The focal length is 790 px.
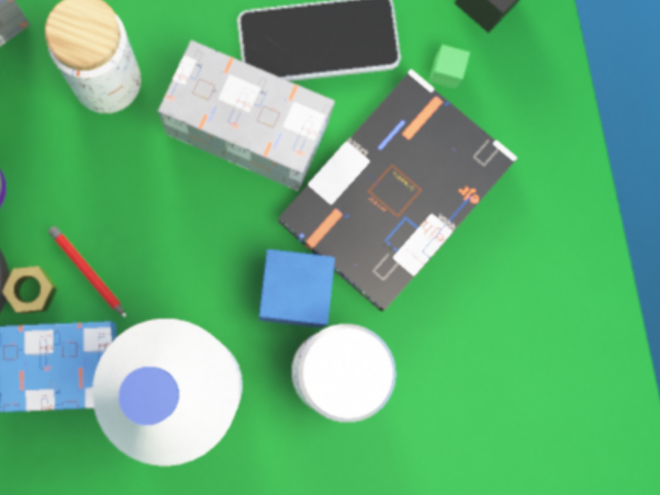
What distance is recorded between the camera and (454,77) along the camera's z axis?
739 millimetres

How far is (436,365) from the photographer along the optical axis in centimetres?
72.0

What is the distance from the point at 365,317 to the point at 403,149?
0.154 meters

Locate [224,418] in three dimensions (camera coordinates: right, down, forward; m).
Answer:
(-0.062, 0.101, 0.461)

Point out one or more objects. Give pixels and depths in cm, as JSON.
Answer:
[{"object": "box", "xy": [244, 115], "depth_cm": 66.9}, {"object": "phone", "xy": [321, 38], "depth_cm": 74.8}, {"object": "block", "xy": [448, 67], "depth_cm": 73.7}]

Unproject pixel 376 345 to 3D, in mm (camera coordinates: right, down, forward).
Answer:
(35, 75, 607)

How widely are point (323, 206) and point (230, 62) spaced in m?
0.148

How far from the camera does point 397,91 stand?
0.734m

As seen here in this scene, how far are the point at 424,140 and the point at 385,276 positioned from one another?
128 mm

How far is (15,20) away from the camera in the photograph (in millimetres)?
709

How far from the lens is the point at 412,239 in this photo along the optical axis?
71.5 centimetres

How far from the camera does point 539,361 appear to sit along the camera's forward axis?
730 mm

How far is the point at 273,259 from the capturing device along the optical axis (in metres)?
0.663

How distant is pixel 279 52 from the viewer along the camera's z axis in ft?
2.436
